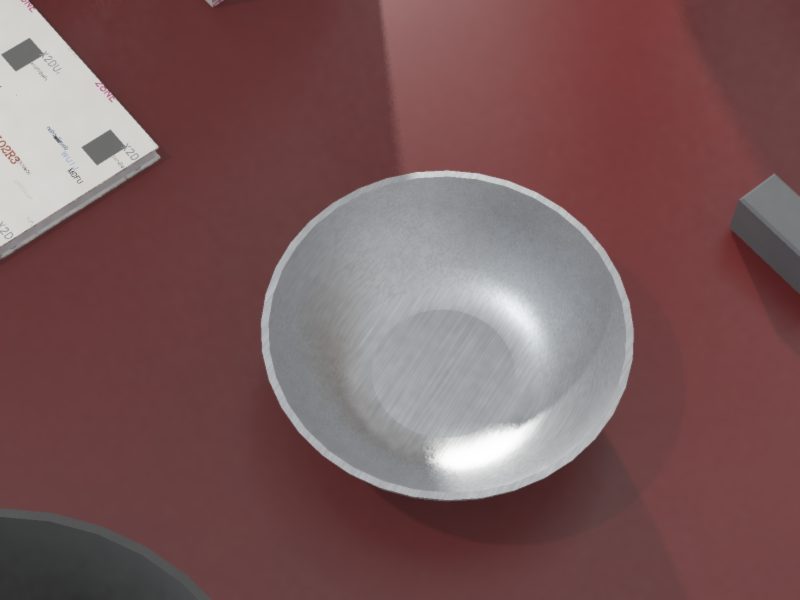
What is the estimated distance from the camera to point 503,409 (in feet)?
2.295

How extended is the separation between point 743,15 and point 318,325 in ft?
0.888

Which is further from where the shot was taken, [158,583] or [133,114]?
[133,114]

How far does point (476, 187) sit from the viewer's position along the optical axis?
0.709 m

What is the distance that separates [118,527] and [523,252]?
0.673ft

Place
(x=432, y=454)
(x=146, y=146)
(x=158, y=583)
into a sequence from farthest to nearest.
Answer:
1. (x=146, y=146)
2. (x=432, y=454)
3. (x=158, y=583)

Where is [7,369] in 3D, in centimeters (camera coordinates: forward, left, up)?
(70.9, 16.7, -2.9)

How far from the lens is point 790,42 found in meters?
0.801

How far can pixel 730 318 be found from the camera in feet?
2.385

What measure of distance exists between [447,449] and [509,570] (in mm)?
56

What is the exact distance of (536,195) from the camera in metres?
0.703

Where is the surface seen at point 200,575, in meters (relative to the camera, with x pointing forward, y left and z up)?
(0.666, 0.080, -0.110)

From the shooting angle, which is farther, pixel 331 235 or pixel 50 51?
pixel 50 51

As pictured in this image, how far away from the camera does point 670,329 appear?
724 millimetres

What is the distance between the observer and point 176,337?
718mm

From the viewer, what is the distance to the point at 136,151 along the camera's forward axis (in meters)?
0.753

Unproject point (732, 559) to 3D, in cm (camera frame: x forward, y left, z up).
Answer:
(67.3, -13.4, -10.4)

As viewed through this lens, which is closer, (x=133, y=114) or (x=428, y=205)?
(x=428, y=205)

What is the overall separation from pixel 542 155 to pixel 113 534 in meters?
0.304

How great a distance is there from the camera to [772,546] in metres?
0.676

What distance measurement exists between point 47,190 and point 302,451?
16.8cm

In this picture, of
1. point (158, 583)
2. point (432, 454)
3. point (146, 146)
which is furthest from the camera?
point (146, 146)

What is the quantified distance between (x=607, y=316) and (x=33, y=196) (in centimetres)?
25.9
